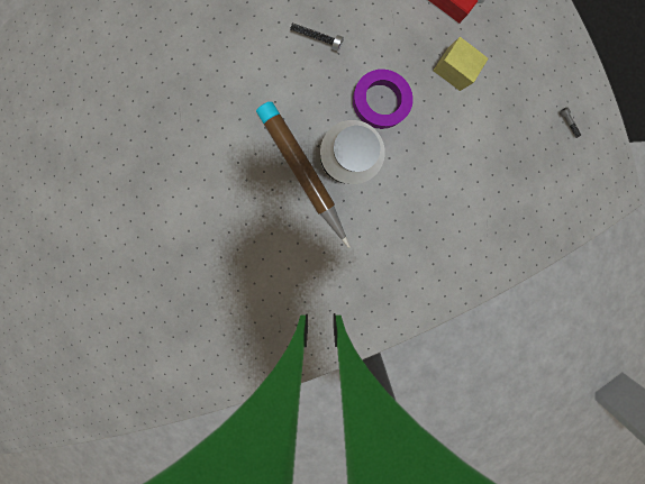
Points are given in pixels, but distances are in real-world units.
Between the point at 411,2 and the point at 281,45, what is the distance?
137 millimetres

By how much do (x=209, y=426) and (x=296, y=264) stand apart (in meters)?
1.408

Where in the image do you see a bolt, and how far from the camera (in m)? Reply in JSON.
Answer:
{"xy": [319, 36], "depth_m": 0.291}

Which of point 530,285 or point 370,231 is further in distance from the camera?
point 530,285

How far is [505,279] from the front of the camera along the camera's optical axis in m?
0.342

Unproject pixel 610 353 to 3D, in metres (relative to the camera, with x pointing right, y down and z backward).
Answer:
(1.471, 0.573, -1.369)

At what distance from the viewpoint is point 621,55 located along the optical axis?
1.640 feet

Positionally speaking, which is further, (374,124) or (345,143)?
(374,124)

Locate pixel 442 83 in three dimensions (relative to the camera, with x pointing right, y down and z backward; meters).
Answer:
(0.115, -0.150, -0.308)

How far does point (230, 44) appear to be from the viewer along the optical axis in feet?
0.986

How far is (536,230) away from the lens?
0.334 meters

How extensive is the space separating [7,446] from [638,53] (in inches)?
55.68

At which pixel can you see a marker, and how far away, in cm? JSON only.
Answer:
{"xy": [300, 166], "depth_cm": 30.5}

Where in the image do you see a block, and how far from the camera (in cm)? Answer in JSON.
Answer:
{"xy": [461, 64], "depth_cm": 27.2}

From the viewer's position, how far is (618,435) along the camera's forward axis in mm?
1482

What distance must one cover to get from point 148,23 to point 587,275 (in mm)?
1721

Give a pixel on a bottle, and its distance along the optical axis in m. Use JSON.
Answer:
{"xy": [352, 152], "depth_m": 0.224}

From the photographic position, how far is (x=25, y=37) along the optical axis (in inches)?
11.31

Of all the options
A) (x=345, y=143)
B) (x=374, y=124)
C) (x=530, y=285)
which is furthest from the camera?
(x=530, y=285)

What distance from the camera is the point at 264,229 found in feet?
1.088

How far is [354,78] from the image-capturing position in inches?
12.12
